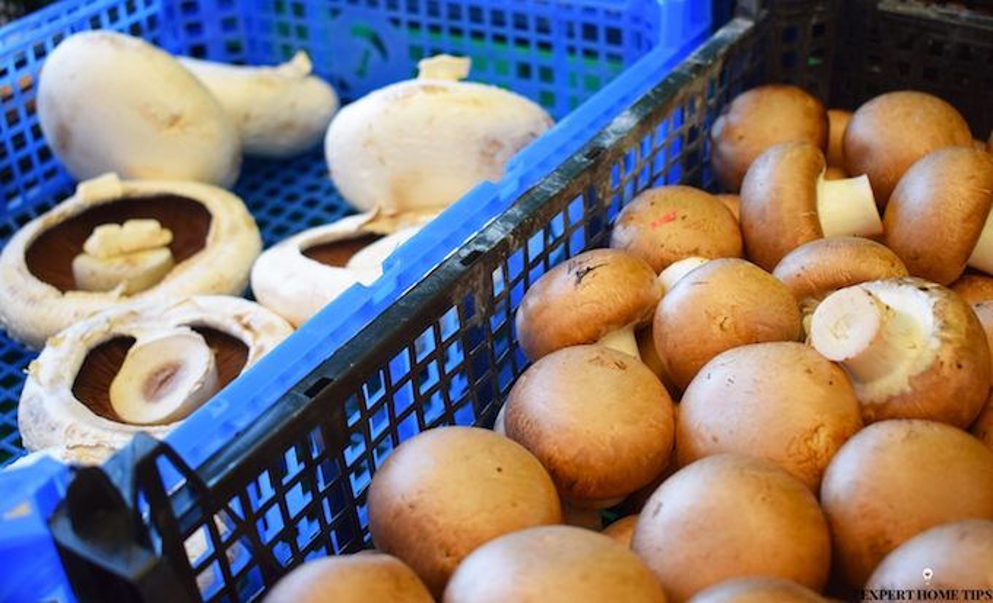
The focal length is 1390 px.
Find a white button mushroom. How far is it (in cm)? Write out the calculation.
Location: (427, 139)
Endpoints: (330, 165), (543, 110)
Size in pixels = sqrt((543 - 330)**2 + (165 - 110)**2) = 220 px
Actual size ~ 7.9 cm
Distance = focal length * actual size / size in pixels = 1390 * 7.9 / 220 = 49.9 cm
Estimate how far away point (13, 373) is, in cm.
48.6
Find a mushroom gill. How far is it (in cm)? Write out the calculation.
Location: (83, 224)
Endpoints: (25, 256), (208, 210)
Size in pixels = sqrt((208 - 25)**2 + (256 - 210)**2) = 189 px
Actual size ~ 6.8 cm
Distance = focal length * actual size / size in pixels = 1390 * 6.8 / 189 = 50.0 cm
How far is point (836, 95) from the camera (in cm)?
48.5
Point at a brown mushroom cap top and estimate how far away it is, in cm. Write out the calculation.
Location: (456, 498)
Endpoints: (370, 524), (546, 472)
Size in pixels = sqrt((546 - 370)**2 + (524 - 472)**2) = 184 px
Actual size ~ 4.3 cm
Distance = focal length * actual size / size in pixels = 1390 * 4.3 / 184 = 32.5 cm
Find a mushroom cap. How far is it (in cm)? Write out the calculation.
Location: (132, 319)
Endpoints: (18, 418), (257, 304)
Size in pixels = sqrt((257 - 18)**2 + (418 - 304)**2) = 265 px
Actual size ~ 8.3 cm
Distance = focal length * actual size / size in pixels = 1390 * 8.3 / 265 = 43.5 cm
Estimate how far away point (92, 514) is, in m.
0.296
